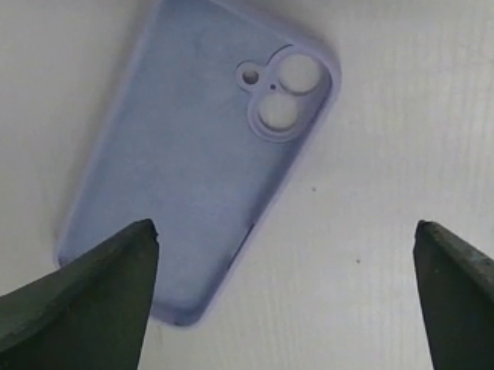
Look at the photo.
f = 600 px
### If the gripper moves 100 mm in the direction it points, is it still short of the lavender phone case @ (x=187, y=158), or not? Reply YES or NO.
NO

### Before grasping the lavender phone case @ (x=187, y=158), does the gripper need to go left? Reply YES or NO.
YES

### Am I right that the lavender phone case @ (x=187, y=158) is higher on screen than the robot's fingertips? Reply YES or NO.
YES

